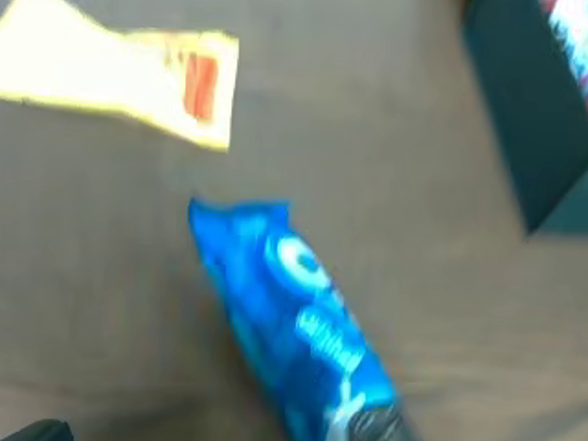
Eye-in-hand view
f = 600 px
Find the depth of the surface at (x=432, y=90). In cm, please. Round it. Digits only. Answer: 38
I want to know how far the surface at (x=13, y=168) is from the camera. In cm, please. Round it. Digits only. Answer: 31
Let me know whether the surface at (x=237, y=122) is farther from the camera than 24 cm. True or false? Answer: true
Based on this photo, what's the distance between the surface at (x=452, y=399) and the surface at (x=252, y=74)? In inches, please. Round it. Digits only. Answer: 9
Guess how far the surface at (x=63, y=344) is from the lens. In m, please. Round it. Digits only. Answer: 0.26
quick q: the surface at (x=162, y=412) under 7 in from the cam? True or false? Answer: false
